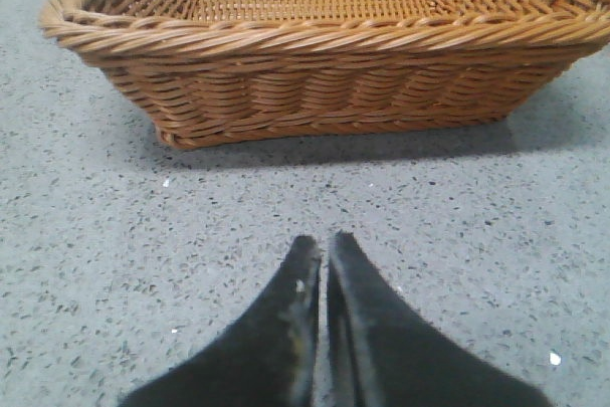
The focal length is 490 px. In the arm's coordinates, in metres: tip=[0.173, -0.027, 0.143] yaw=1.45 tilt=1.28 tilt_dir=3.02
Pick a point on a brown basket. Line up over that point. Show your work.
Brown basket: pixel (239, 36)
Spot straight below the gripper: (313, 385)
Gap right in the picture ≈ -0.031 m
Gap up in the picture ≈ 0.094 m
Picture right, in the arm's axes = (cos(yaw), sin(yaw)) = (cos(1.45), sin(1.45)) = (0.121, 0.993)
Picture up, in the arm's axes = (-sin(yaw), cos(yaw)) = (-0.993, 0.121)
Move = gap right × picture right + gap up × picture up = -0.031 × (0.121, 0.993) + 0.094 × (-0.993, 0.121) = (-0.097, -0.019) m
Goal = tip + move = (0.173, -0.027) + (-0.097, -0.019) = (0.076, -0.046) m
Length of the move = √((-0.097)² + (-0.019)²) = 0.099 m
Already lined up (within 0.02 m)? 0.099 ≥ 0.02, so no
